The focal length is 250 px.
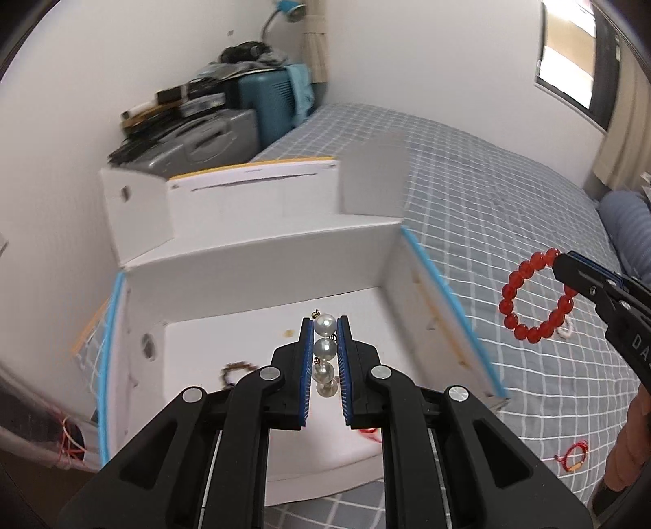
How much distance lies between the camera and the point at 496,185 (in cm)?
68.1

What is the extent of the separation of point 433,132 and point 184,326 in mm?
1044

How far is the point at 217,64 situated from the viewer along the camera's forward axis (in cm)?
60.5

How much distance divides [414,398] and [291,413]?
3.5 centimetres

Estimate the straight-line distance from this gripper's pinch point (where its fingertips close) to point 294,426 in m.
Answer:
0.069

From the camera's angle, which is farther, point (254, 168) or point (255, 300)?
point (254, 168)

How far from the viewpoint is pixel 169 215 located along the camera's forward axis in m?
0.402

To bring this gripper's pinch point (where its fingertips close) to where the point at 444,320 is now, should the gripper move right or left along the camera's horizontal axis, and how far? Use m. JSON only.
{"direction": "right", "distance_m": 0.122}

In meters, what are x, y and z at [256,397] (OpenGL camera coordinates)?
(-0.019, -0.037, -0.064)

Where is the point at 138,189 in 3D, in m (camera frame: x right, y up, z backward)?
(-0.263, 0.110, -0.272)

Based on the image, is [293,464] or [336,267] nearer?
[293,464]

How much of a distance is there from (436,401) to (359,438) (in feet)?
0.697

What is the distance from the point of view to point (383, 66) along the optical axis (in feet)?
2.694

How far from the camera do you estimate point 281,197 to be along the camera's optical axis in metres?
0.459

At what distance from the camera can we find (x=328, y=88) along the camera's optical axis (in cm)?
98.7

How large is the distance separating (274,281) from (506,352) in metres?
0.355

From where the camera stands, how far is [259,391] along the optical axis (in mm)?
66

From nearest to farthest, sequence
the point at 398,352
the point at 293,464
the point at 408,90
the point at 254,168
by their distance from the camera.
the point at 293,464
the point at 398,352
the point at 254,168
the point at 408,90

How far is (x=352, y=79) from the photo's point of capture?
91.6 centimetres

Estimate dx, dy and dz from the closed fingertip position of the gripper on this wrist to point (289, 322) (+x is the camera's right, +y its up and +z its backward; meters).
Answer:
(-0.044, -0.037, -0.188)

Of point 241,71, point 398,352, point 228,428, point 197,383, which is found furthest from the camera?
point 241,71

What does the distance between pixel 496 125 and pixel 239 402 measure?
1283 mm

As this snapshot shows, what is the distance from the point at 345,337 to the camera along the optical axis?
0.099m

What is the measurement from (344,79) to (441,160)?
62.5 centimetres

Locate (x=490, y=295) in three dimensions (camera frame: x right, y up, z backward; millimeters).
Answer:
(290, -48, -363)

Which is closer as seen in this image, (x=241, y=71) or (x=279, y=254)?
(x=279, y=254)

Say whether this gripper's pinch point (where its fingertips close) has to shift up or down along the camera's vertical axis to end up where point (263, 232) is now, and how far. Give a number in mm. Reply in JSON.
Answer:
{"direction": "up", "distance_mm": 71}
